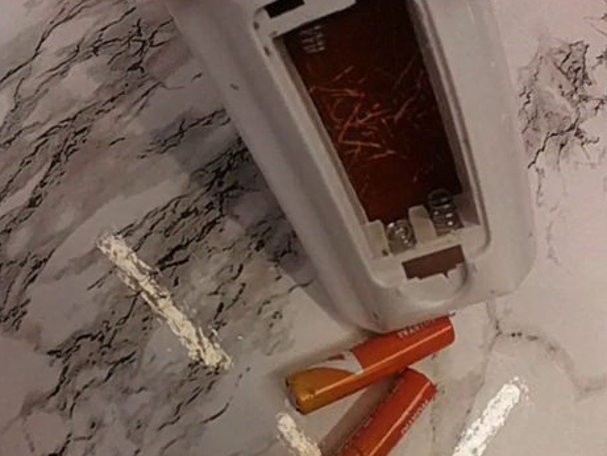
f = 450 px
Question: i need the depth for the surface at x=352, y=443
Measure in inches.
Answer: approximately 3.7 inches

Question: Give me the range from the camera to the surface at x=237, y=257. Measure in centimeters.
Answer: approximately 11.4 centimeters

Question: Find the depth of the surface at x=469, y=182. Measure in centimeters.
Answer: approximately 7.8 centimeters

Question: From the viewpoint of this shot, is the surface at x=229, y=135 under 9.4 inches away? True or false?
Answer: true

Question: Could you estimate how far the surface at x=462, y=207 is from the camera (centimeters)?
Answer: approximately 8.6 centimeters

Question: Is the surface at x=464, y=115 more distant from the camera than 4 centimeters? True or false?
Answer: true

